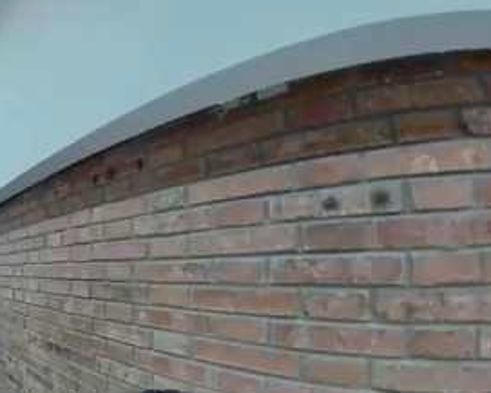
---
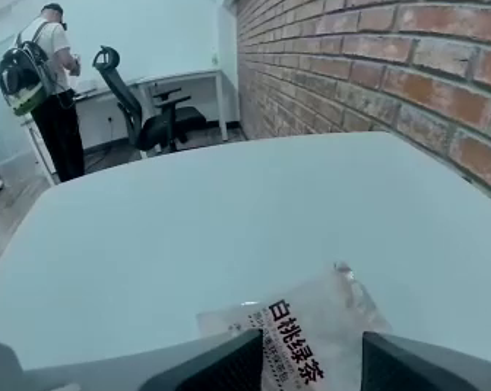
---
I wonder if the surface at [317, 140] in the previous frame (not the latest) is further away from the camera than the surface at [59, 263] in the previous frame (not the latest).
No.
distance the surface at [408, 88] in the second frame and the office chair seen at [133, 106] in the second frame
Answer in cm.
Straight line: 168.2cm.
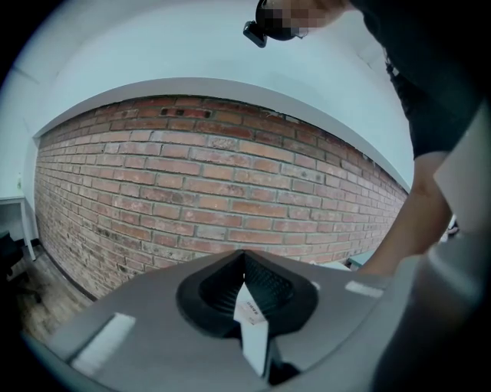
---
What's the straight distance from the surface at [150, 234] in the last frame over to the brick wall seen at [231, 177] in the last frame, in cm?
Straight line: 39.8cm.
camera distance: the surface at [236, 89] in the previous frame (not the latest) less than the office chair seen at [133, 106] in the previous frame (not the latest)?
No.
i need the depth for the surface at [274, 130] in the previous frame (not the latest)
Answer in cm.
121.6cm from the camera.
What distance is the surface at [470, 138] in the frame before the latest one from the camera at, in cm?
It's 19.4cm away.
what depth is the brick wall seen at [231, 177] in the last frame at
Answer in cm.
Its depth is about 41.7cm.
